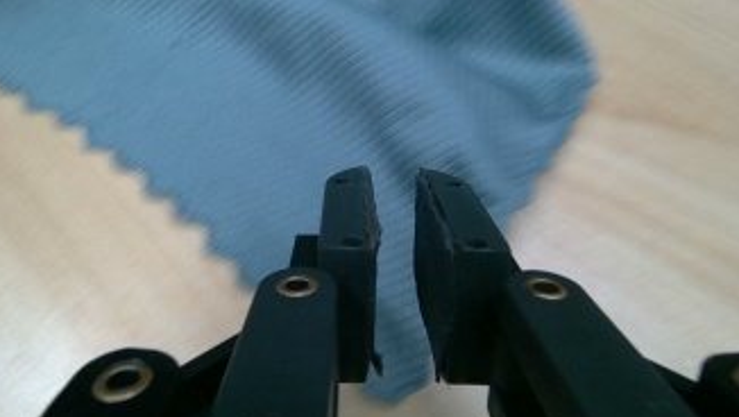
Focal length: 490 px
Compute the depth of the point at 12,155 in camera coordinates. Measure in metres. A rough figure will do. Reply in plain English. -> Measured from the camera, the point at 12,155 is 0.14 metres away.
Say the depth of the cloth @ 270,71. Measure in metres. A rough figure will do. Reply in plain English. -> The estimated depth of the cloth @ 270,71 from the camera is 0.16 metres.
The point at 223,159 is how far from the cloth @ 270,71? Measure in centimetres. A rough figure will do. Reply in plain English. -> In the real scene, the cloth @ 270,71 and the point at 223,159 are separated by 4 centimetres, point to point.
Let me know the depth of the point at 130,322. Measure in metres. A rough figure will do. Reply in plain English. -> The estimated depth of the point at 130,322 from the camera is 0.12 metres.
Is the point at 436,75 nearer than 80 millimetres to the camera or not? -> no
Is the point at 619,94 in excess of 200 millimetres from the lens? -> no
